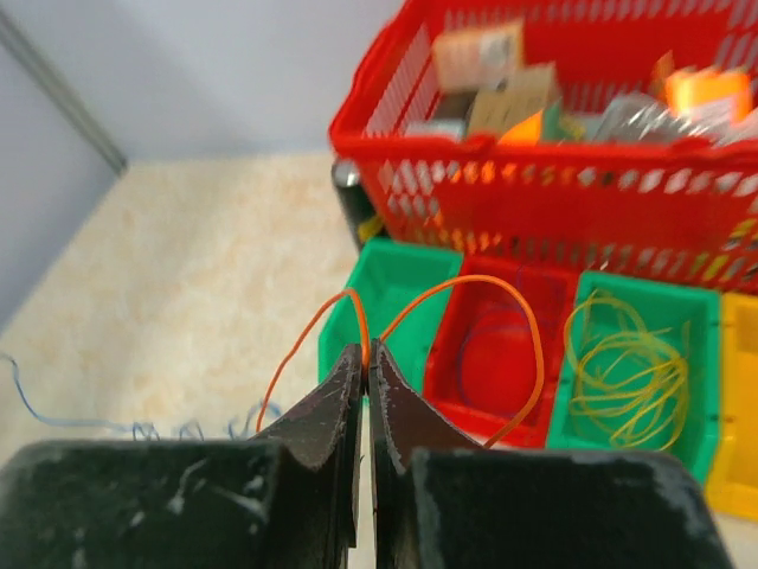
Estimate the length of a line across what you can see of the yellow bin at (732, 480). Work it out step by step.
Physical size ≈ 18.4 cm
Edges: (731, 294), (731, 513)
Apparent size = 513 − 294 = 219 px
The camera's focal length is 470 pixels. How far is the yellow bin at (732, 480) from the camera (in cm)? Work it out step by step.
Distance = focal length × physical size / apparent size = 470 × 18.4 / 219 = 39.5 cm
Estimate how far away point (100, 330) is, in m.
0.697
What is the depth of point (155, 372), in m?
0.624
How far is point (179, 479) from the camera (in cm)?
3.2
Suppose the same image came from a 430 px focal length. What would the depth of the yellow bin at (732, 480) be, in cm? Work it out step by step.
Distance = focal length × physical size / apparent size = 430 × 18.4 / 219 = 36.1 cm
